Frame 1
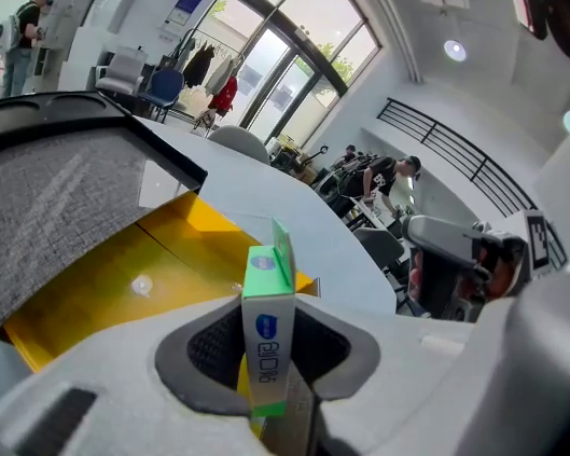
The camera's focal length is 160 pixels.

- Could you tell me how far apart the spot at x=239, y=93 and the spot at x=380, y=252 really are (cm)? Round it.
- about 353 centimetres
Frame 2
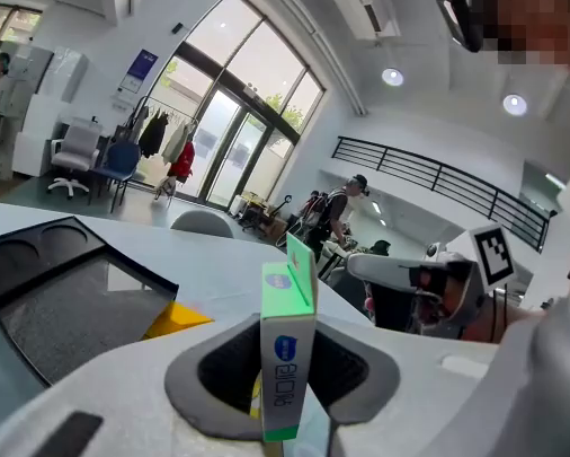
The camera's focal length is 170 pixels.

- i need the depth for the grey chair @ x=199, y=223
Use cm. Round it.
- about 65 centimetres
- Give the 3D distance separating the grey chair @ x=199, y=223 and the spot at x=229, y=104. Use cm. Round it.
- about 352 centimetres
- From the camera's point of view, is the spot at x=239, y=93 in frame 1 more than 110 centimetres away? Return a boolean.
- true
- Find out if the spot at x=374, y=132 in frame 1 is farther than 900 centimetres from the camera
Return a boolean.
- false
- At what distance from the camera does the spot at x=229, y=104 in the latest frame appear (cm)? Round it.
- about 295 centimetres
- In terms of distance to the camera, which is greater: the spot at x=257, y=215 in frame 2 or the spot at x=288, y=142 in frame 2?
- the spot at x=288, y=142 in frame 2
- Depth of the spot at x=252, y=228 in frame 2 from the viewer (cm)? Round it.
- about 394 centimetres
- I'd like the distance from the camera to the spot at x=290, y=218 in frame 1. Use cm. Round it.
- about 42 centimetres
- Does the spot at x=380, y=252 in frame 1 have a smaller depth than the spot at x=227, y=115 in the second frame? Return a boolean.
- true
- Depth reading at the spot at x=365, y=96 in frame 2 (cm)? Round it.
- about 467 centimetres
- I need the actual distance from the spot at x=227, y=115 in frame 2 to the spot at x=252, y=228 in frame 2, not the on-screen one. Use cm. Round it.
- about 255 centimetres
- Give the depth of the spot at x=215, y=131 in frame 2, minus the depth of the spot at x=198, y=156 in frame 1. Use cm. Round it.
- 272 centimetres
